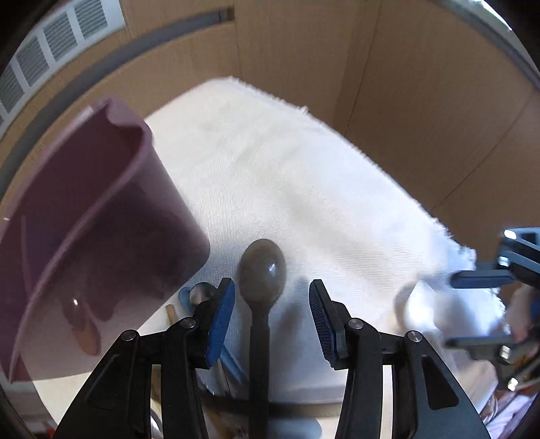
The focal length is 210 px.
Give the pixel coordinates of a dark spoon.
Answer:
(262, 267)

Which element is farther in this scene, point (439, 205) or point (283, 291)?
point (439, 205)

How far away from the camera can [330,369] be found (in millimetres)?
126

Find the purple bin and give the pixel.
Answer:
[95, 219]

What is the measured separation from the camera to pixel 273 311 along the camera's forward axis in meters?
0.14

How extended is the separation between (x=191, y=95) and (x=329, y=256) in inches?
10.82

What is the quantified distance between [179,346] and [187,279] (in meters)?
0.09

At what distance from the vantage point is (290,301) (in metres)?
0.15

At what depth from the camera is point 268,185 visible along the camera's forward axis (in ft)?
0.59

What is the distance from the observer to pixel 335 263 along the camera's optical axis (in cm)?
15.4

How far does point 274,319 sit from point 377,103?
26.15 inches

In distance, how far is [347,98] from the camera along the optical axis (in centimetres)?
56.4

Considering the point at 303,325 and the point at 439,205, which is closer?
the point at 303,325

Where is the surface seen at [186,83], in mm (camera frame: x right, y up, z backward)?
(-116, 200, -217)

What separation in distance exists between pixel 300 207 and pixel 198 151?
121 millimetres

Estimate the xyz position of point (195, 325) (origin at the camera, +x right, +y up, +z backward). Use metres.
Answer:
(-0.031, -0.040, -0.076)

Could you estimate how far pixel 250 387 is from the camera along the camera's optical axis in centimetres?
11.5

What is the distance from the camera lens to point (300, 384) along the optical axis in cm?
12.2

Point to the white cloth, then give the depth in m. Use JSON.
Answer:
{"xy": [270, 162], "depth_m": 0.187}

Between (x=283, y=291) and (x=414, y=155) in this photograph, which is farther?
(x=414, y=155)
